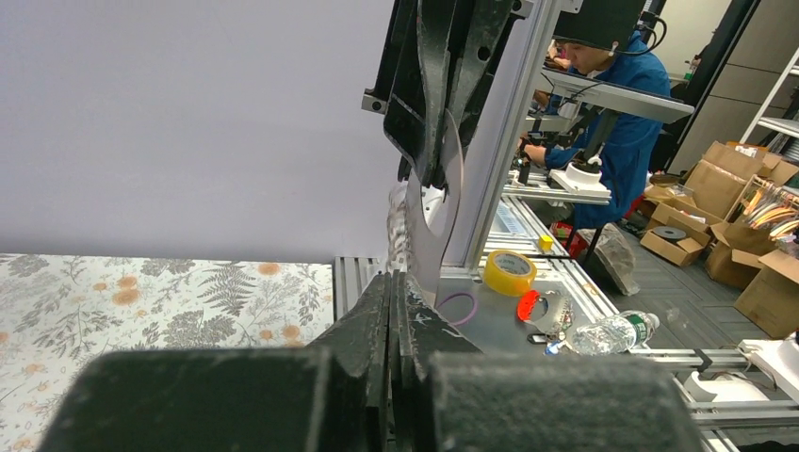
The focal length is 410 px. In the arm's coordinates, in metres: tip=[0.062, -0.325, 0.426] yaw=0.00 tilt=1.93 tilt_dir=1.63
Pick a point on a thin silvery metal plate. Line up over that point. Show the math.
Thin silvery metal plate: at (428, 244)
Spot straight below the gripper: below the picture
Gap right in the picture ≈ 0.015 m
Gap up in the picture ≈ 0.040 m
Picture right, in the arm's axes = (cos(yaw), sin(yaw)) = (cos(0.00), sin(0.00)) = (1.000, 0.000)
Picture up, in the arm's axes = (-sin(yaw), cos(yaw)) = (0.000, 1.000)
Move = gap right × picture right + gap up × picture up = 0.015 × (1.000, 0.000) + 0.040 × (0.000, 1.000) = (0.015, 0.040) m
Target = tip + move = (0.062, -0.325) + (0.015, 0.040) = (0.077, -0.285) m
Length of the move = √(0.015² + 0.040²) = 0.043 m
Lined up before moving (within 0.02 m)? 0.043 ≥ 0.02, so no
